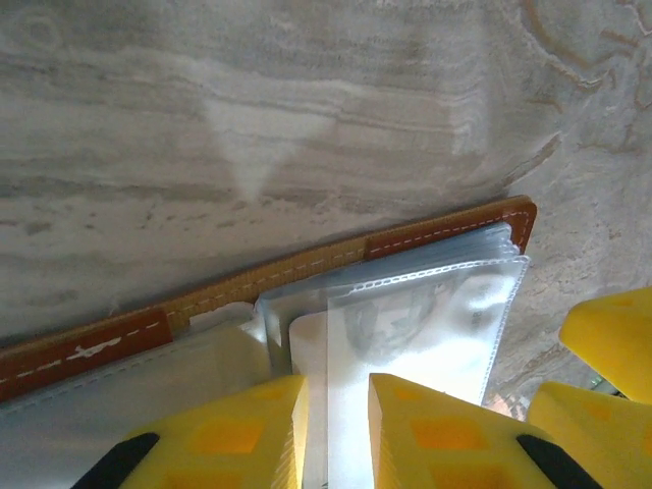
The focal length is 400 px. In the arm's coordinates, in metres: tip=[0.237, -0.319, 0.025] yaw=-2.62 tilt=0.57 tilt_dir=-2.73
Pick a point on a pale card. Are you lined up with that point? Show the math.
Pale card: pixel (309, 351)
Going straight down, the gripper lands at: (331, 388)
Error right in the image: about -0.005 m
Error up in the image: about 0.014 m
Image right, in the arm's axes = (cos(yaw), sin(yaw)) = (cos(-2.62), sin(-2.62)) = (-0.867, -0.498)
Image up, in the arm's axes = (-sin(yaw), cos(yaw)) = (0.498, -0.867)
Move = error right * image right + error up * image up = -0.005 * (-0.867, -0.498) + 0.014 * (0.498, -0.867) = (0.011, -0.010) m
New position = tip + move = (0.237, -0.319) + (0.011, -0.010) = (0.248, -0.329) m
Length of the move = sqrt(0.011^2 + (-0.010)^2) = 0.015 m
Lined up (within 0.02 m)? 0.015 < 0.02, so yes
